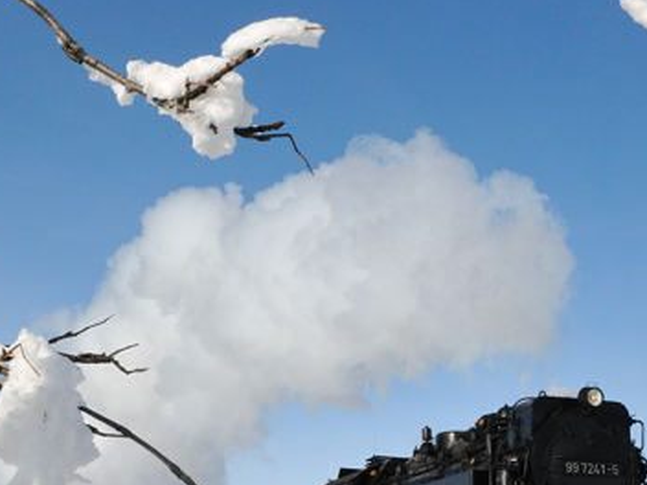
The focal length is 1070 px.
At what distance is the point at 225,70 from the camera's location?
6.03ft

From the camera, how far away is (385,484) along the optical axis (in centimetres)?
2179

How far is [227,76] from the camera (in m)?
1.85

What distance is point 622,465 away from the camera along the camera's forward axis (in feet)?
64.5

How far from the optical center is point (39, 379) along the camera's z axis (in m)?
1.53

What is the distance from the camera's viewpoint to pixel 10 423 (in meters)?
1.51

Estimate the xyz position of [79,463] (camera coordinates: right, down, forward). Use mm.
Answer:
(-372, 339, 1577)

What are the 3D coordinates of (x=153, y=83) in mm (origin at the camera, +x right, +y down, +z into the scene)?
(-302, -277, 1892)

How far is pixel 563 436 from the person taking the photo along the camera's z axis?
19219 mm

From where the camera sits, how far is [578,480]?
746 inches

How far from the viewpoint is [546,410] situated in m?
19.3
